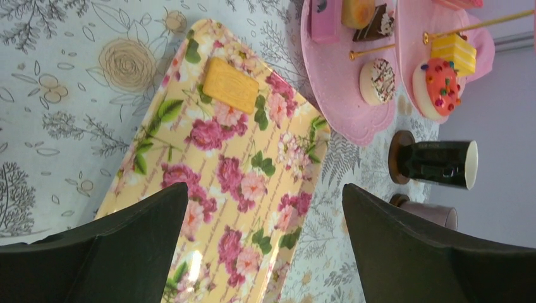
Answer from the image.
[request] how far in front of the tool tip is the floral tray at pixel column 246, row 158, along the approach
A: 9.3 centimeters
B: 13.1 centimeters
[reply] A: 9.3 centimeters
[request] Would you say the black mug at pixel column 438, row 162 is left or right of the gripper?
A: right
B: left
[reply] A: right
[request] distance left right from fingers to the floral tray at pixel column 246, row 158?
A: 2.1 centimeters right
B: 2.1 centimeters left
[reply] B: 2.1 centimeters left
